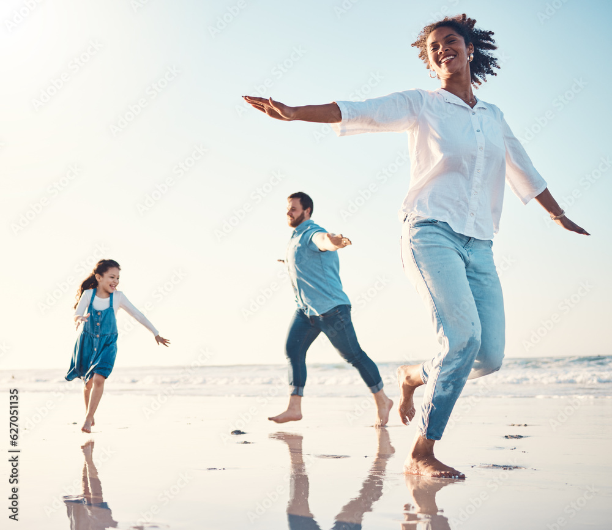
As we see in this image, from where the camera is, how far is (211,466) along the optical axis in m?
3.27

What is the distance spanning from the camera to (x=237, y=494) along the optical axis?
8.39 ft

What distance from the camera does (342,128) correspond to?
104 inches

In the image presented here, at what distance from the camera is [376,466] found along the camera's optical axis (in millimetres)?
3205

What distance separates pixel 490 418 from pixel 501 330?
3.08 m

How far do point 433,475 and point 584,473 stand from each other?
839 millimetres

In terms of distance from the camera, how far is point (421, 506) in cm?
227

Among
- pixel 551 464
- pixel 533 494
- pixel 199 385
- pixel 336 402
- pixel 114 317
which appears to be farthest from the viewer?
pixel 199 385

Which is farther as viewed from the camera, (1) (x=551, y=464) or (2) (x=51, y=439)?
(2) (x=51, y=439)

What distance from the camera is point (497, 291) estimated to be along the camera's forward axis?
294 cm

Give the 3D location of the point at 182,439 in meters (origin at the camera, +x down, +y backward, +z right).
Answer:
(1.32, -4.45, -0.93)

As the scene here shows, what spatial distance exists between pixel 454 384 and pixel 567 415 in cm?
357

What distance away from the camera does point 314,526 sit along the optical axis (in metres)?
2.06

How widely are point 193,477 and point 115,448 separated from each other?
131 centimetres

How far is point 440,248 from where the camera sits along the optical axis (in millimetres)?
2729

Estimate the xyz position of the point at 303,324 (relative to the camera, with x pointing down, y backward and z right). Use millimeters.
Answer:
(519, -5137, -24)

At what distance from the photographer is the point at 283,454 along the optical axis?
3.69 m

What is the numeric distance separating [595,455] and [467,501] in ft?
5.18

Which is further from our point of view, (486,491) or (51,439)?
(51,439)

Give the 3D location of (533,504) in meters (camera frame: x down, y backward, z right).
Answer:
(0.94, -2.31, 0.89)

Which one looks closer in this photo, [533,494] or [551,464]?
[533,494]

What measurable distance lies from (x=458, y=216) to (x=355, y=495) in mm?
1349

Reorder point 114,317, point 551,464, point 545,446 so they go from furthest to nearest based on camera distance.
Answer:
point 114,317
point 545,446
point 551,464
